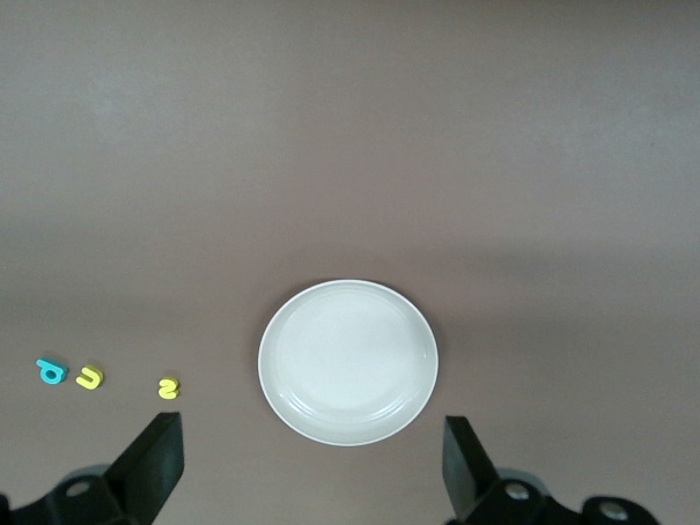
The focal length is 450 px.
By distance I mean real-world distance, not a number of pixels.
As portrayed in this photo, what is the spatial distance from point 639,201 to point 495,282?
0.176 metres

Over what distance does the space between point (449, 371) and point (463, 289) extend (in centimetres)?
10.0

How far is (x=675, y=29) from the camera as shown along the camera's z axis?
1.472ft

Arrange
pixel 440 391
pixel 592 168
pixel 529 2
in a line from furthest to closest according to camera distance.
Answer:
pixel 440 391 → pixel 592 168 → pixel 529 2

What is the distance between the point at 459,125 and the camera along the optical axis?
0.464 m

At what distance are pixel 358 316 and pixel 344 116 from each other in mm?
215

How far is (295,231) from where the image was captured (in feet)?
1.590

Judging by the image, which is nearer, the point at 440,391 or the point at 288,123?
the point at 288,123

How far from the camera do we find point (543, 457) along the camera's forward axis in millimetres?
547

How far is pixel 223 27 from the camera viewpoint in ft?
1.444

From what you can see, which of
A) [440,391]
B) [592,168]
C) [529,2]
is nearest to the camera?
[529,2]

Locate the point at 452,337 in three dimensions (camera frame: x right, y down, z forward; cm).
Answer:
(11.8, 8.5, 51.3)

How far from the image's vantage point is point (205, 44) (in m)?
0.443

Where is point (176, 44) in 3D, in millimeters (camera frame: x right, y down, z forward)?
(-173, -218, 443)

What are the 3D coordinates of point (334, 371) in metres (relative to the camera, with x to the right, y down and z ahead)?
(-0.017, 0.126, 0.516)

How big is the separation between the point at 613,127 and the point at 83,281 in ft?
1.954

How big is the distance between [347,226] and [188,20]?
259mm

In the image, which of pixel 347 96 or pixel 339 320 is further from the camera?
pixel 339 320

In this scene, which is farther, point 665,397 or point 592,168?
point 665,397

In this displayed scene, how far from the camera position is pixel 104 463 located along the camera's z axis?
541 millimetres

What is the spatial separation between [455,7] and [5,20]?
44.4 cm

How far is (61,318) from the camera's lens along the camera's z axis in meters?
0.501

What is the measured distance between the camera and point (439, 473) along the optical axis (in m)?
0.551
